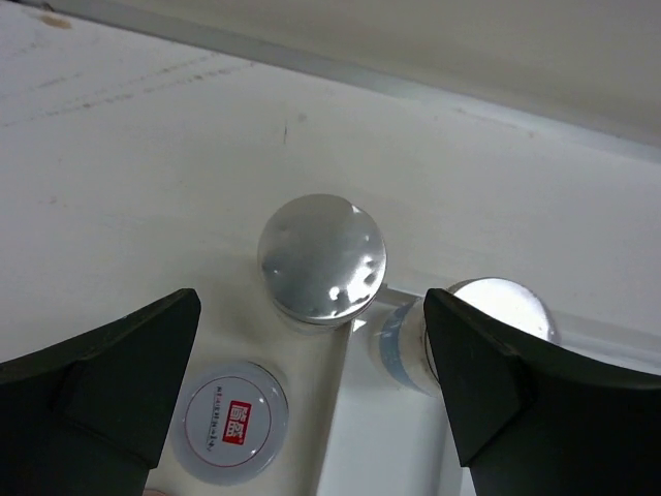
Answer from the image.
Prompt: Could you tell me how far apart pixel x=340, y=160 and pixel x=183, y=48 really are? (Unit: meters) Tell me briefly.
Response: The distance from pixel x=340, y=160 to pixel x=183, y=48 is 0.181 meters.

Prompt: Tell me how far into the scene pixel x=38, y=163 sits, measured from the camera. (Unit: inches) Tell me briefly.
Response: Pixel x=38, y=163 is at a depth of 13.1 inches.

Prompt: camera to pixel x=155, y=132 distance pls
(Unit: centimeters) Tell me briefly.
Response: The distance between the lens and pixel x=155, y=132 is 34.5 centimeters.

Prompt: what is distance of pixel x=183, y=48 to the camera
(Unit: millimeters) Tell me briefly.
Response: The distance from the camera to pixel x=183, y=48 is 368 millimeters.

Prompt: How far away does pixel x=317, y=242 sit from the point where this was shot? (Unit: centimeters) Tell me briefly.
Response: The distance from the camera to pixel x=317, y=242 is 17.7 centimeters.

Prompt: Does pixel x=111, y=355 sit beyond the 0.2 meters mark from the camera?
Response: No

